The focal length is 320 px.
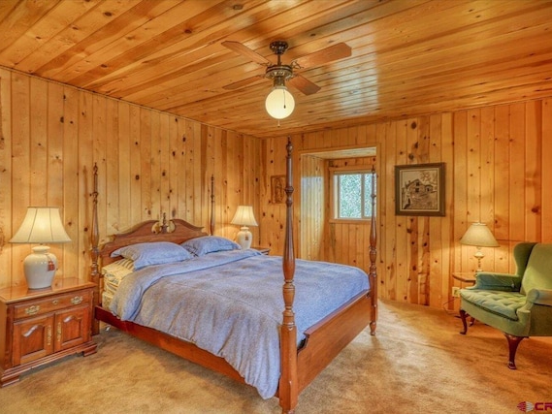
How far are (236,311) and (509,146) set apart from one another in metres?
3.65

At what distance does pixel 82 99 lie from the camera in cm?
322

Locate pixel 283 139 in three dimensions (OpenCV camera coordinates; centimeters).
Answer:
(13, -118, 547)

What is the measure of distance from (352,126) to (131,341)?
3974 mm

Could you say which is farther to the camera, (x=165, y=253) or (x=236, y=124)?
(x=236, y=124)

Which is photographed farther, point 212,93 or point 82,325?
point 212,93

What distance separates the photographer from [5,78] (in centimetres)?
269

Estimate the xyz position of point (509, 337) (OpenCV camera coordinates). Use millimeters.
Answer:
(1968, 1104, 2714)

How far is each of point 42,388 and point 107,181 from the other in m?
1.98

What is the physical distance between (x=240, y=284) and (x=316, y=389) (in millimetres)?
956

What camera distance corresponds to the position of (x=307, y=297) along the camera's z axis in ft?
7.66

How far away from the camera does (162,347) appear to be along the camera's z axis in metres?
2.56

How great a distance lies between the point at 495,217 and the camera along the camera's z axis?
12.4 feet

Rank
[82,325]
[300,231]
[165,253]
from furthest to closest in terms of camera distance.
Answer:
[300,231] → [165,253] → [82,325]

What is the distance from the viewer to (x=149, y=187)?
383cm

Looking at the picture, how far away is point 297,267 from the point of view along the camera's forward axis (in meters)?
3.26

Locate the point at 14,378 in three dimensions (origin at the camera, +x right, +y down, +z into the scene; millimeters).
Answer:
(-1967, 1289, 2317)

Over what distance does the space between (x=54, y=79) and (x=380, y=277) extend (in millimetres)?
4583

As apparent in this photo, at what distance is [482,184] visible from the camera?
3867 millimetres

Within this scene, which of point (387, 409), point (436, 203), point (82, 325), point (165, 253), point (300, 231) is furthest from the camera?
point (300, 231)

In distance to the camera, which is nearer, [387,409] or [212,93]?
[387,409]

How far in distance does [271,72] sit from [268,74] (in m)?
0.04

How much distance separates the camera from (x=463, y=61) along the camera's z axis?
2.58 metres
